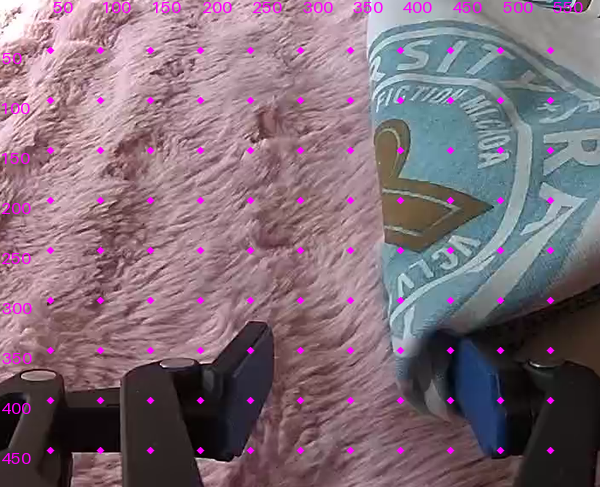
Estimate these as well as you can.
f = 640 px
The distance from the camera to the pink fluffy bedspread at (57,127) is 13 in.
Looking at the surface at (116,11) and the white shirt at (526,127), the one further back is the surface at (116,11).
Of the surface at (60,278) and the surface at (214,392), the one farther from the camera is the surface at (60,278).
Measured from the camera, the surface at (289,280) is 8 in away.
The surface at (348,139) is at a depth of 11 in.
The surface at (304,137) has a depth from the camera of 11 in.
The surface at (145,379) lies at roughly 4 in from the camera.
